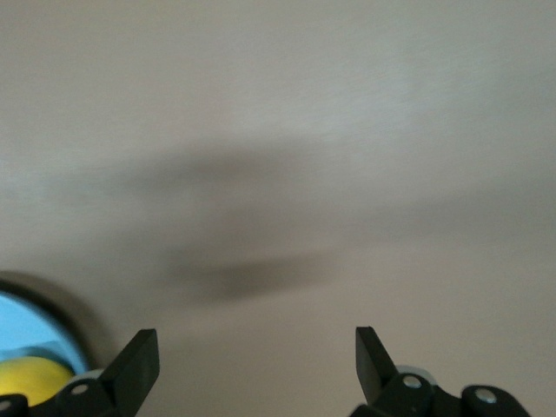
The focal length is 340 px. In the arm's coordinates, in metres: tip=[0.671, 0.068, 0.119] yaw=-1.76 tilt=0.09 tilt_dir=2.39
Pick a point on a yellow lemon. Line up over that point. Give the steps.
Yellow lemon: at (33, 377)
Going straight down, the gripper lands at: (273, 249)
Offset right in the image ≈ -0.204 m
Offset up in the image ≈ -0.102 m
Image right, in the arm's axes = (cos(yaw), sin(yaw)) = (cos(-1.76), sin(-1.76)) = (-0.188, -0.982)
Image up, in the arm's axes = (-sin(yaw), cos(yaw)) = (0.982, -0.188)
Move = offset right · image right + offset up · image up = -0.204 · (-0.188, -0.982) + (-0.102) · (0.982, -0.188) = (-0.062, 0.220) m
Goal = tip + move = (0.671, 0.068) + (-0.062, 0.220) = (0.609, 0.288) m
Distance to move = √((-0.062)² + 0.220²) = 0.229 m
Already lined up (within 0.02 m)? 0.229 ≥ 0.02, so no
